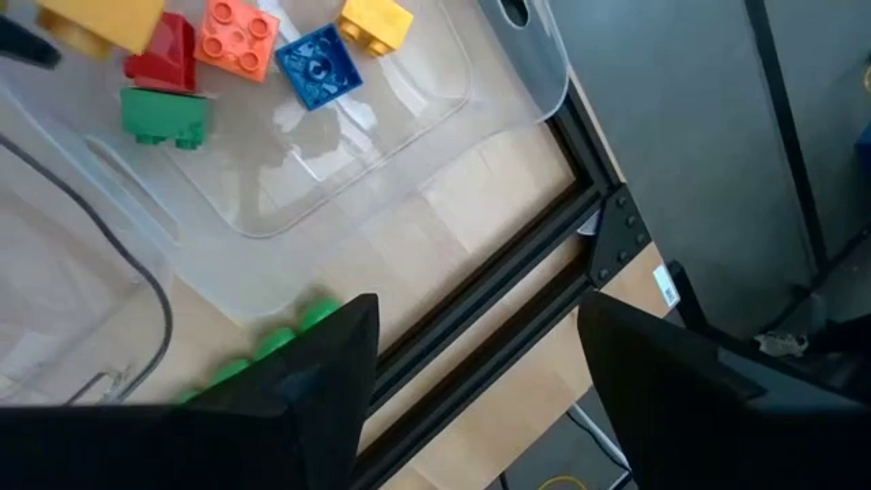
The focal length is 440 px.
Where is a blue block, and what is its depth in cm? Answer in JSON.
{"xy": [313, 60], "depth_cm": 22.6}
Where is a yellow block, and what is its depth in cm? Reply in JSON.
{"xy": [373, 22], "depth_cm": 21.4}
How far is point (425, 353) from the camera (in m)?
0.30
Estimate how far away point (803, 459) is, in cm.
4.8
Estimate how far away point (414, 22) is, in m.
0.26
